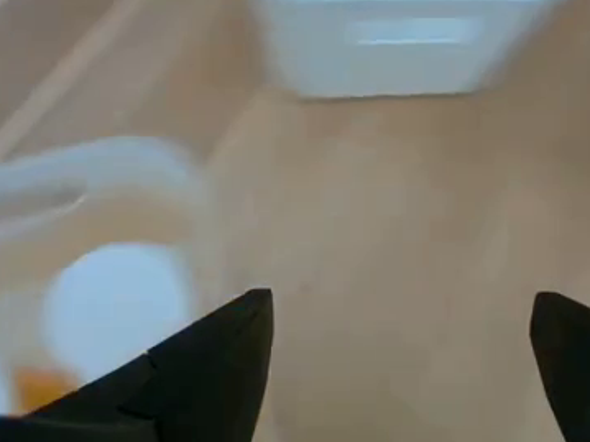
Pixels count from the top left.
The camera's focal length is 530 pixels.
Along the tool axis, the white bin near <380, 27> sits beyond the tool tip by 151 millimeters.
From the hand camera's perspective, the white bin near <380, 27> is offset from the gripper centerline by 58 millimeters up.
